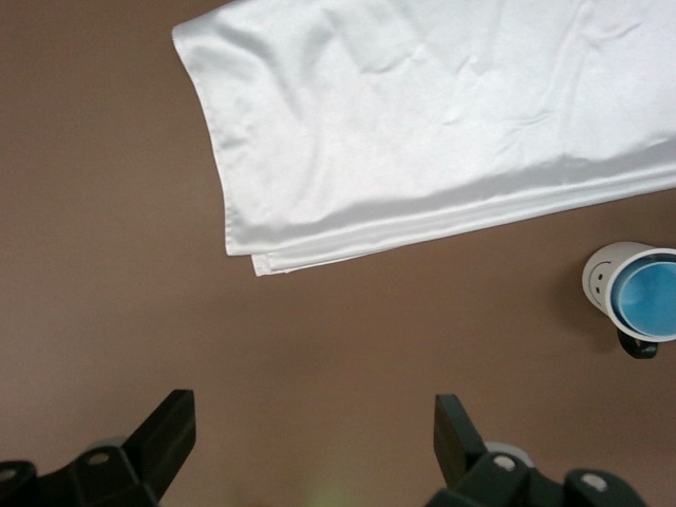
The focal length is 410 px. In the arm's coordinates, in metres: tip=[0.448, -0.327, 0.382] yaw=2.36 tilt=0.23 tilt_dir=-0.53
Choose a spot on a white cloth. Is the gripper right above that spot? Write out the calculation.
White cloth: at (444, 115)
Where the gripper would land: (399, 262)
Offset right in the picture ≈ 0.055 m
Offset up in the picture ≈ 0.180 m
Picture right, in the arm's axes = (cos(yaw), sin(yaw)) = (cos(2.36), sin(2.36)) = (-0.710, 0.704)
Picture up, in the arm's axes = (-sin(yaw), cos(yaw)) = (-0.704, -0.710)
Move = offset right × picture right + offset up × picture up = 0.055 × (-0.710, 0.704) + 0.180 × (-0.704, -0.710) = (-0.166, -0.089) m
Target = tip + move = (0.448, -0.327) + (-0.166, -0.089) = (0.282, -0.416) m
Length of the move = √((-0.166)² + (-0.089)²) = 0.188 m
Lined up (within 0.02 m)? 0.188 ≥ 0.02, so no
